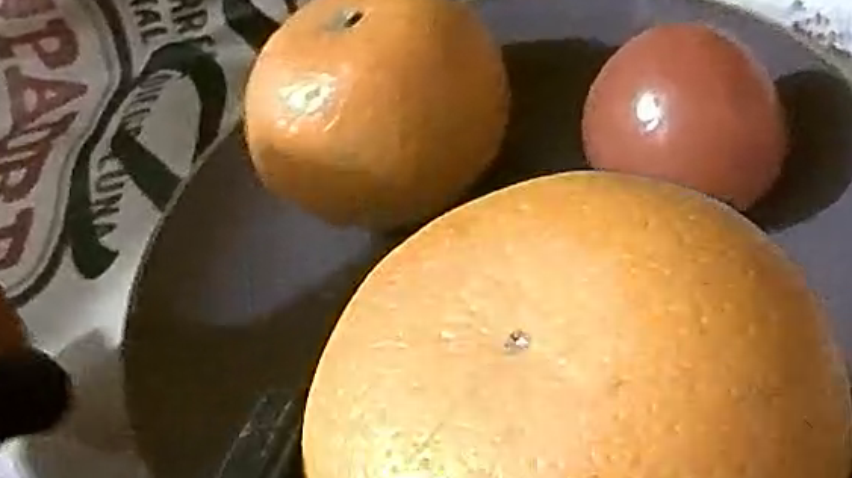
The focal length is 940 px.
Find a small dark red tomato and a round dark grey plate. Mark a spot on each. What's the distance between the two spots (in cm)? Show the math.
Small dark red tomato: at (684, 108), depth ≈ 20.2 cm
Round dark grey plate: at (239, 285), depth ≈ 23.5 cm
Gap in the image plane ≈ 12.0 cm
Depth gap = 23.5 − 20.2 = 3.3 cm
Straight-line distance = √(gap in the image plane² + depth gap²) = √(12.0² + 3.3²) = 12.4 cm
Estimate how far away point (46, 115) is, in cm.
32.3
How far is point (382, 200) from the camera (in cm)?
21.8
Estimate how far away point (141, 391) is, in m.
0.203
